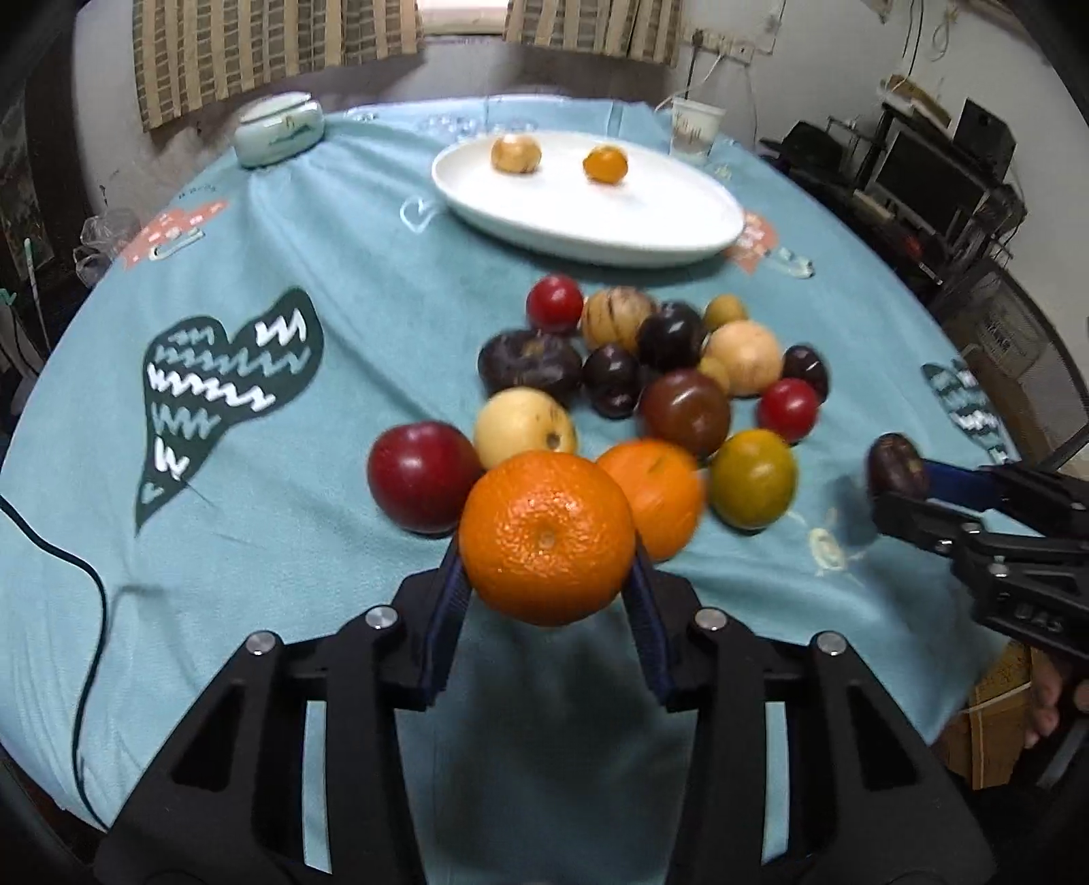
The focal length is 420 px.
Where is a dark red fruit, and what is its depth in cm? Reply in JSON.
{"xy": [425, 468], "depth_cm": 13.0}
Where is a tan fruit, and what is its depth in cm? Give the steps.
Pixel: (519, 419)
Edge pixels: (473, 433), (568, 416)
Span in the image = sqrt((568 - 473)**2 + (433 - 416)**2) = 97 px
Physical span ~ 3.5 cm
Depth = focal length * physical span / span in the image = 420 * 3.5 / 97 = 15.2 cm
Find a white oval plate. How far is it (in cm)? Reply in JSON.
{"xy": [667, 216], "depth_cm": 31.5}
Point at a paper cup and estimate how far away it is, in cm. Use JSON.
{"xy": [697, 121], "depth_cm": 39.9}
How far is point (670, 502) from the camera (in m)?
0.13
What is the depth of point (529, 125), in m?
0.47
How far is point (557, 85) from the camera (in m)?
0.89
